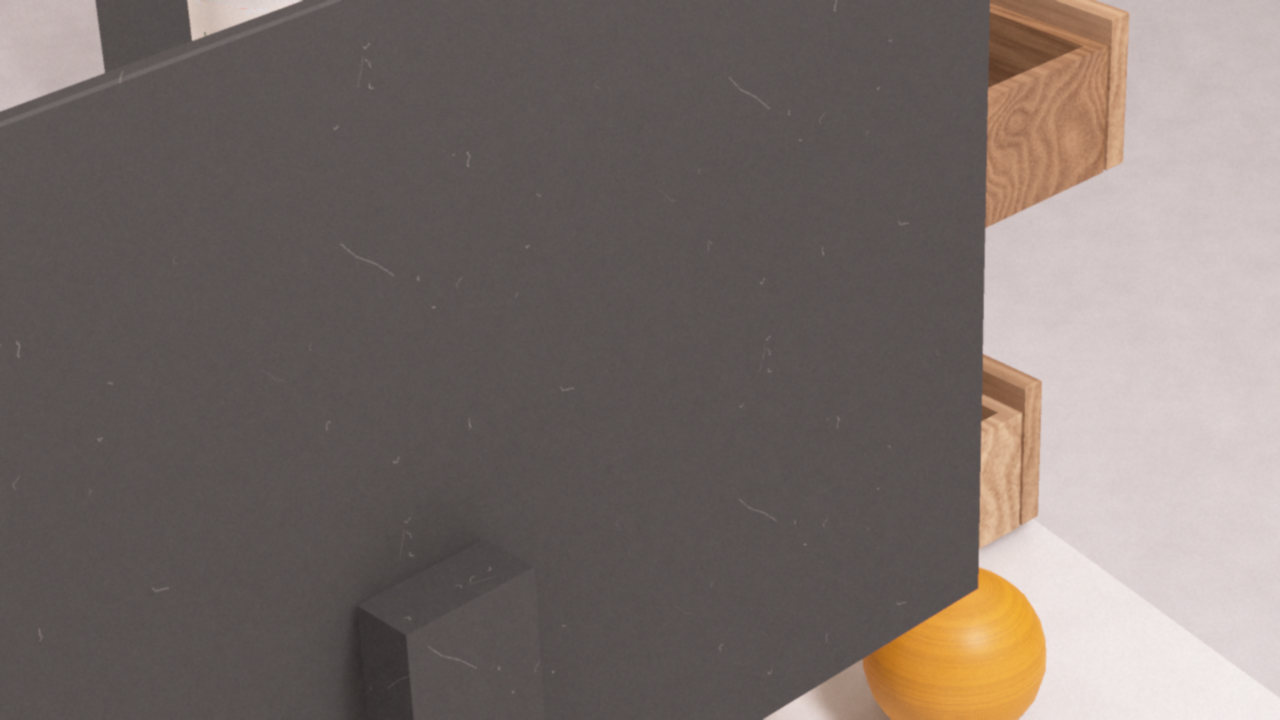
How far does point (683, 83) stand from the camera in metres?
1.03

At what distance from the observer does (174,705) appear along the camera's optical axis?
0.96 metres

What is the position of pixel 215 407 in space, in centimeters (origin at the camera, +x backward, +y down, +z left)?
(-93.1, 1.4, 12.8)

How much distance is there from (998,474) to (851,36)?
471 mm

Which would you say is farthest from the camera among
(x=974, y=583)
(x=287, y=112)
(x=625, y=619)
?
(x=974, y=583)

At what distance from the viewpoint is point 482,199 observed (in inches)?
38.59

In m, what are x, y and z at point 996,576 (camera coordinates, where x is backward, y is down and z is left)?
(-1.381, 0.097, -0.159)

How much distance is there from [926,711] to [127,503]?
530 millimetres

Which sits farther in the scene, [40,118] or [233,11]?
[233,11]

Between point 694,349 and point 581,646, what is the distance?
0.11 metres

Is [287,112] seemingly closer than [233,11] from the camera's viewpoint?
Yes

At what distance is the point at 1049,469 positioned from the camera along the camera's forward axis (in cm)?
316.7

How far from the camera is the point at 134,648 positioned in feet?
3.09

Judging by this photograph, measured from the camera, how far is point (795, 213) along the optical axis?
1091mm

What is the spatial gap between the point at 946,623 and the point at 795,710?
0.335ft

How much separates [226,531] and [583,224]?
0.16m

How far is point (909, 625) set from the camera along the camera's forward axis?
122.7 cm

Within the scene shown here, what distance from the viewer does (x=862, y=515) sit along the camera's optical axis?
1.18 metres

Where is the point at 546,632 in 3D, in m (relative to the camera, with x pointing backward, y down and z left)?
(-1.073, 0.095, 0.032)

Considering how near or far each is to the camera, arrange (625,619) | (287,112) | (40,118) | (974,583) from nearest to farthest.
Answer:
(40,118) → (287,112) → (625,619) → (974,583)

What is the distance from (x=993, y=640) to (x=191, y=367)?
1.744ft

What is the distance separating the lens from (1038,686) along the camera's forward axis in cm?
137.1

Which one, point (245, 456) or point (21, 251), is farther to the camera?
point (245, 456)
